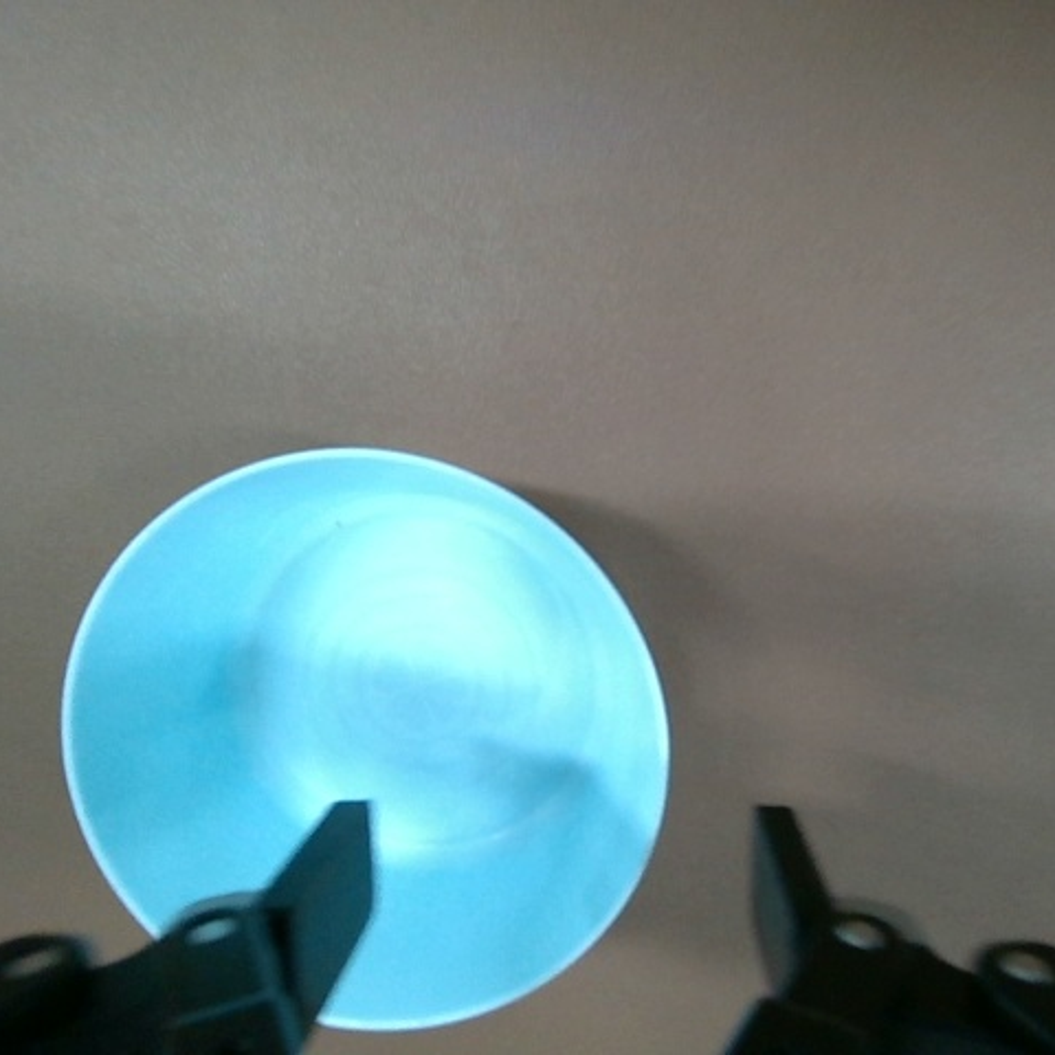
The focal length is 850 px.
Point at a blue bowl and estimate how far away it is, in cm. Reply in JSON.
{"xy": [368, 728], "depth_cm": 20.8}
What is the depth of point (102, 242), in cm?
20.0
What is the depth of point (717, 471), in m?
0.206
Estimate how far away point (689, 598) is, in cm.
21.0
